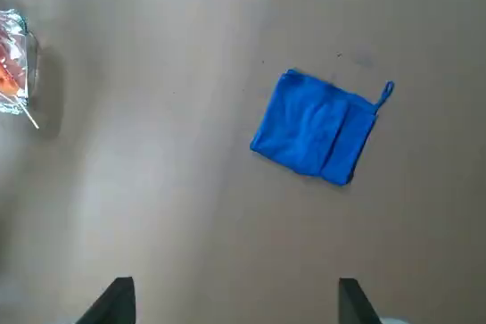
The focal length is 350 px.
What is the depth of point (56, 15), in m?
0.558
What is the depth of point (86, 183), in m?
0.600
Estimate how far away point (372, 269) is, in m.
0.607
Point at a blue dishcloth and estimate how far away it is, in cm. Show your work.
Position in the image: (317, 125)
Edge pixels: (273, 95), (366, 136)
Apparent size = √((366 - 273)² + (136 - 95)²) = 102 px
Real size ≈ 16.9 cm
Depth = focal length · real size / apparent size = 350 · 16.9 / 102 = 58.0 cm
